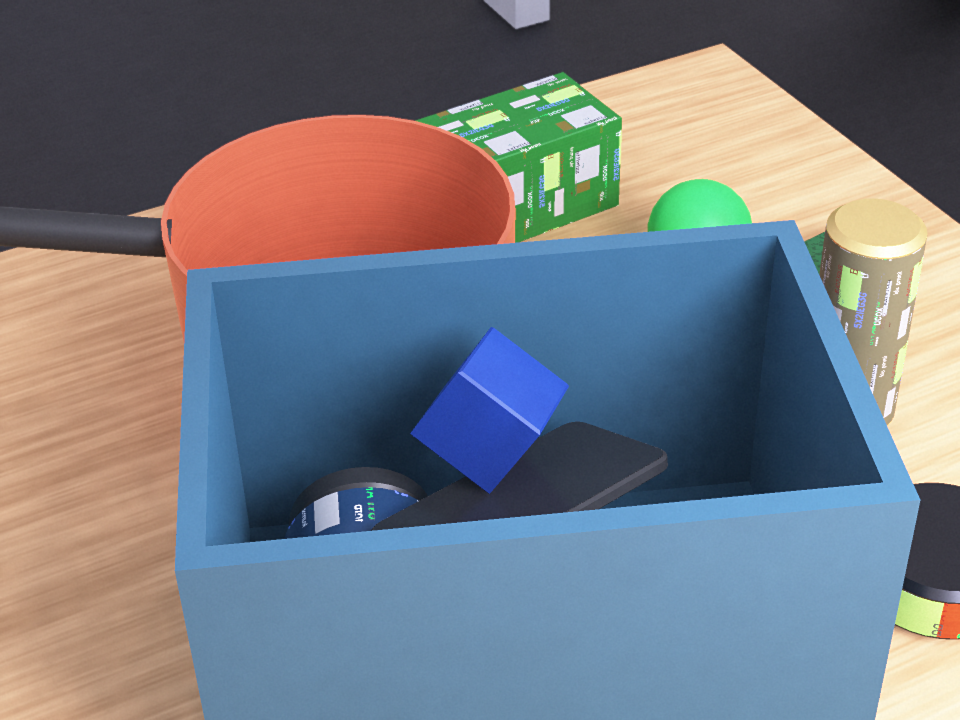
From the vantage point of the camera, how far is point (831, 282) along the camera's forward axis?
2.938ft

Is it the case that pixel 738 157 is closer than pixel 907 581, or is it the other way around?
pixel 907 581

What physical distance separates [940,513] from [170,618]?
40.1cm

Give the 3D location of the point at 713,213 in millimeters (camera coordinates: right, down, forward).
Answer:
(144, -90, 1024)

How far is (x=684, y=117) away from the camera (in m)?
1.225

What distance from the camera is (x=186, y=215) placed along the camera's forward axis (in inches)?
38.41

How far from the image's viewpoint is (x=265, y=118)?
259.2 cm

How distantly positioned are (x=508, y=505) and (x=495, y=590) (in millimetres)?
107

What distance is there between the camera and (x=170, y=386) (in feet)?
3.286

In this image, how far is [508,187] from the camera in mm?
953

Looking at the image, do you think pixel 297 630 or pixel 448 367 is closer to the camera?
pixel 297 630

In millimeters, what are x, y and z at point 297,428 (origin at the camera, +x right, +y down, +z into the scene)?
(-95, 36, 862)

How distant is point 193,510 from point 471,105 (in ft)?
1.643

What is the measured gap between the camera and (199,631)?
26.60 inches

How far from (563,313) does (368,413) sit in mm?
115

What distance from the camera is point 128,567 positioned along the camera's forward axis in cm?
88.7
